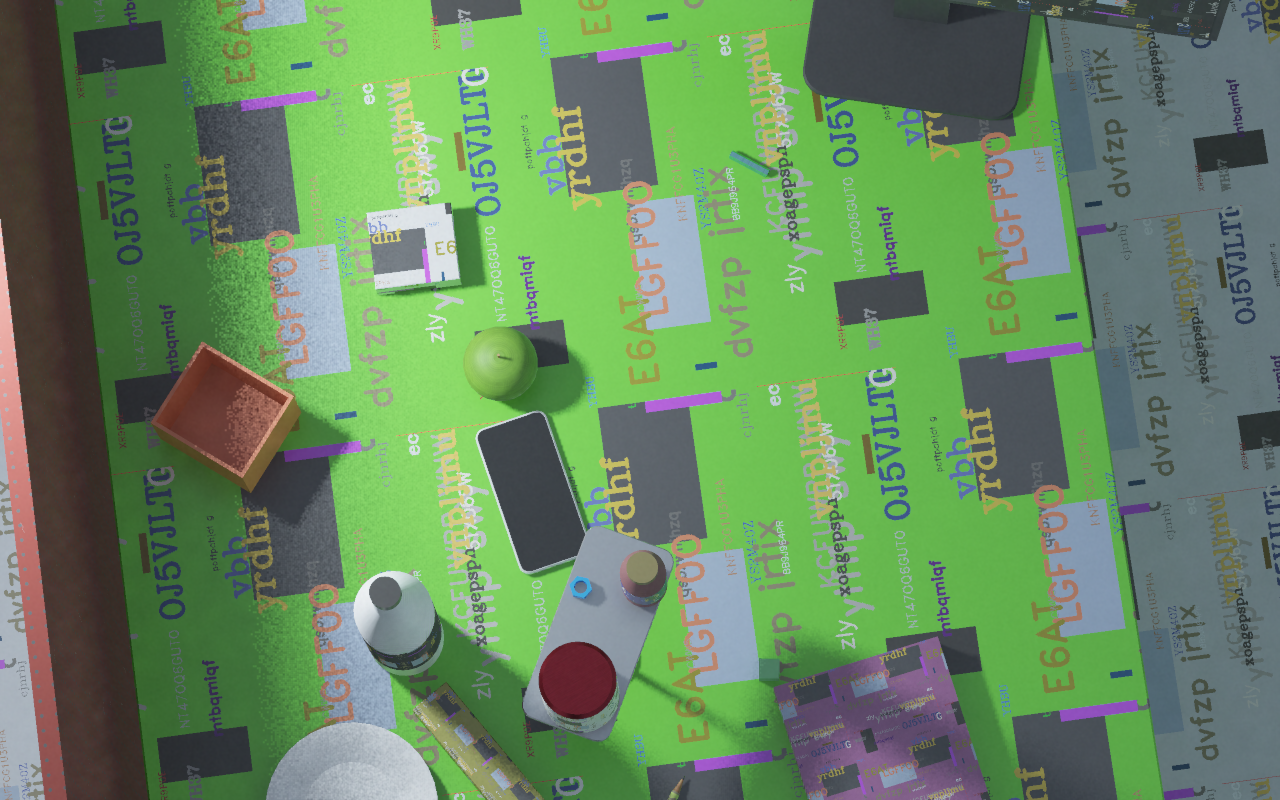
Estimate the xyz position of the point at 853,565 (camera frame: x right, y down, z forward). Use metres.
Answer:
(0.213, 0.165, 5.303)

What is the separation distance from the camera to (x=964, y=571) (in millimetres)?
5299

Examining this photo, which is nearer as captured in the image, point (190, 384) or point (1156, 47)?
point (190, 384)

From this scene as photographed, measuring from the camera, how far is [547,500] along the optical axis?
5.31 metres

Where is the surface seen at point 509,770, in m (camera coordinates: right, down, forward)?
(-0.128, 0.364, 5.233)

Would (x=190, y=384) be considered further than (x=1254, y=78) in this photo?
No

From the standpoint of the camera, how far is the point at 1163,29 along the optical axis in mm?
5247

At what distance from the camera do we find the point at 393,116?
540.0 centimetres

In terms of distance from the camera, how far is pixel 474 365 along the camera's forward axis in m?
5.29

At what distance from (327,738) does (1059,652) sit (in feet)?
2.40

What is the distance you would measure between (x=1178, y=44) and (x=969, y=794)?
1.42 metres

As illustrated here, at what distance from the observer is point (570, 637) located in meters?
5.14

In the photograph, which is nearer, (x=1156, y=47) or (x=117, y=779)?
(x=117, y=779)

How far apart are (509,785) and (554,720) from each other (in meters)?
0.15

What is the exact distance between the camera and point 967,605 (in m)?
5.29

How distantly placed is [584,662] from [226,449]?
1.690 feet

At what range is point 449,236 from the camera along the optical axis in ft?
17.53
